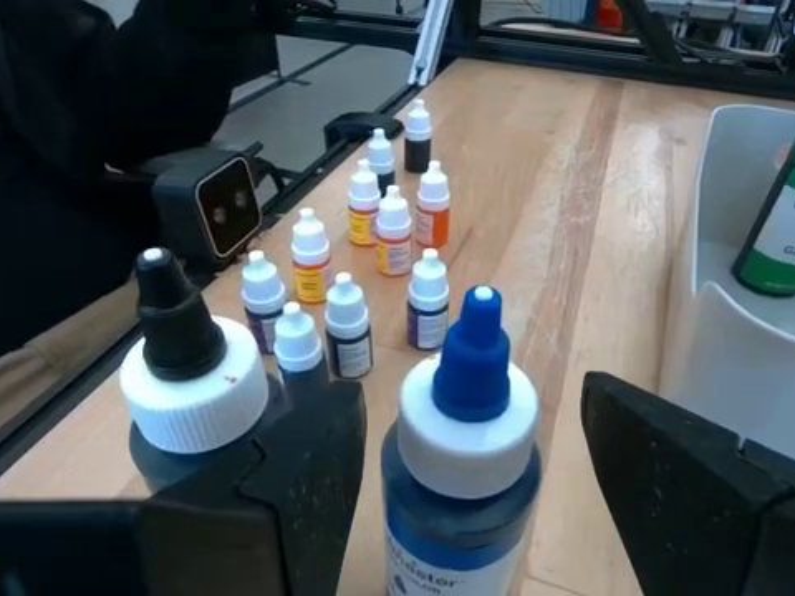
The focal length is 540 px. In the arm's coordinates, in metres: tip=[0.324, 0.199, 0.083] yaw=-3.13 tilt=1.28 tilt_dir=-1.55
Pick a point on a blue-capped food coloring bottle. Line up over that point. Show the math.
Blue-capped food coloring bottle: at (464, 416)
Going straight down, the gripper lands at: (476, 391)
Offset right in the picture ≈ -0.004 m
Offset up in the picture ≈ -0.011 m
Picture right, in the arm's axes = (cos(yaw), sin(yaw)) = (cos(-3.13), sin(-3.13)) = (-1.000, -0.012)
Picture up, in the arm's axes = (-sin(yaw), cos(yaw)) = (0.012, -1.000)
Move = offset right · picture right + offset up · picture up = -0.004 · (-1.000, -0.012) + (-0.011) · (0.012, -1.000) = (0.004, 0.011) m
Goal = tip + move = (0.324, 0.199) + (0.004, 0.011) = (0.328, 0.210) m
Distance to move = √(0.004² + 0.011²) = 0.012 m
Lined up before moving (within 0.02 m)? 0.012 < 0.02, so yes
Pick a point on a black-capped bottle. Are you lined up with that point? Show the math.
Black-capped bottle: at (187, 368)
Going straight down, the gripper lands at: (476, 391)
Offset right in the picture ≈ -0.056 m
Offset up in the picture ≈ -0.002 m
Picture right, in the arm's axes = (cos(yaw), sin(yaw)) = (cos(-3.13), sin(-3.13)) = (-1.000, -0.012)
Picture up, in the arm's axes = (-sin(yaw), cos(yaw)) = (0.012, -1.000)
Move = offset right · picture right + offset up · picture up = -0.056 · (-1.000, -0.012) + (-0.002) · (0.012, -1.000) = (0.056, 0.003) m
Goal = tip + move = (0.324, 0.199) + (0.056, 0.003) = (0.380, 0.202) m
Distance to move = √(0.056² + 0.003²) = 0.056 m
Lined up (within 0.02 m)? 0.056 ≥ 0.02, so no
